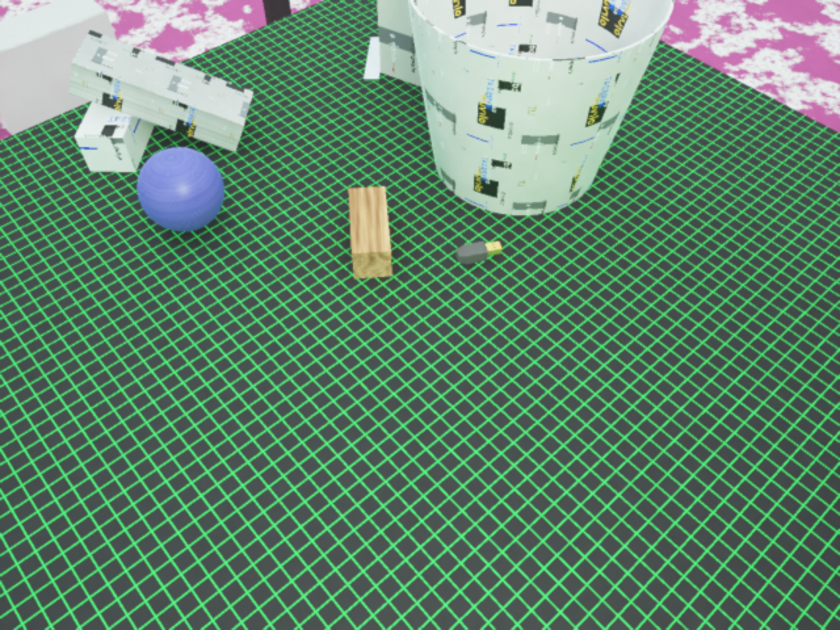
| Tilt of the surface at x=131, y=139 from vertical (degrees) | 0 deg |
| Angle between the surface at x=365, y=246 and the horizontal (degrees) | 2 deg |
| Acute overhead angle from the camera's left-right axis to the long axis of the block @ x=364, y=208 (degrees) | 85 deg |
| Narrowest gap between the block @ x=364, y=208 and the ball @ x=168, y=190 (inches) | 3.9 inches |
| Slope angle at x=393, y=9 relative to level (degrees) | 90 deg |
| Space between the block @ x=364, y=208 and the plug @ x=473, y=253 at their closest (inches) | 2.1 inches |
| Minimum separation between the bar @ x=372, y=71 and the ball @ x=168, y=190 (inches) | 8.1 inches |
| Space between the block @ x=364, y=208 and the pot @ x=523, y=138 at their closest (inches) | 2.2 inches |
